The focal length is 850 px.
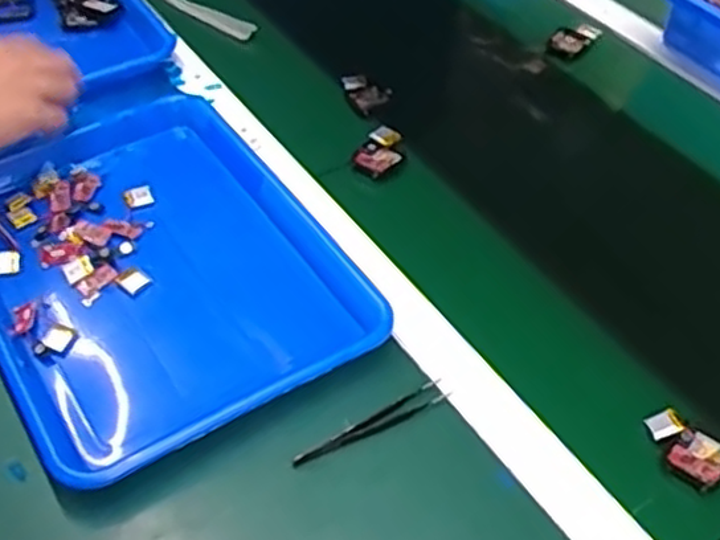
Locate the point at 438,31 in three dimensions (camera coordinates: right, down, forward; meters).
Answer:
(0.160, -0.488, 1.741)

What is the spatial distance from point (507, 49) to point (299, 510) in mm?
949

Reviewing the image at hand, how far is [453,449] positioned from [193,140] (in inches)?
14.59

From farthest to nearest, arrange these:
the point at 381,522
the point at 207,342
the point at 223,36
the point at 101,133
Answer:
1. the point at 223,36
2. the point at 101,133
3. the point at 207,342
4. the point at 381,522

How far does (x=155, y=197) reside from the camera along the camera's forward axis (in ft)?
2.23

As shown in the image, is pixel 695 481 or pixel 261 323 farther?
pixel 261 323

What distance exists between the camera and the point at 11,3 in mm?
868

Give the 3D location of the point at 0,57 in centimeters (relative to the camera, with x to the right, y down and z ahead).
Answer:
(-26.6, -15.7, 61.3)

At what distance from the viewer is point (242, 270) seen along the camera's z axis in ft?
2.09

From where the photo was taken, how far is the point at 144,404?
0.56m

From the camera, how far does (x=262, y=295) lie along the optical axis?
621mm

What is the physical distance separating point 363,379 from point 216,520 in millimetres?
129

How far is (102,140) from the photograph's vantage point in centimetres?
71.5

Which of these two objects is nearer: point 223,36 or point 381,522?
point 381,522

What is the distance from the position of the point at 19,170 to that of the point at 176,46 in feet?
0.68

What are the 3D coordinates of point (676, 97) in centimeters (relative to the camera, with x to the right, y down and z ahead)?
(30.9, -16.9, 84.5)

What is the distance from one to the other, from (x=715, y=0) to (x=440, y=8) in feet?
3.02

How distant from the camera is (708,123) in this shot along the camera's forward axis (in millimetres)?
814

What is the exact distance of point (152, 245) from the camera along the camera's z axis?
65.0 cm

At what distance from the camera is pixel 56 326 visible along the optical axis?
0.59 m

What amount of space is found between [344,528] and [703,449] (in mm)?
231

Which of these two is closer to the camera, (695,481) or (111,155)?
(695,481)

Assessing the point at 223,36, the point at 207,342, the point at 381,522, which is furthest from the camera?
the point at 223,36
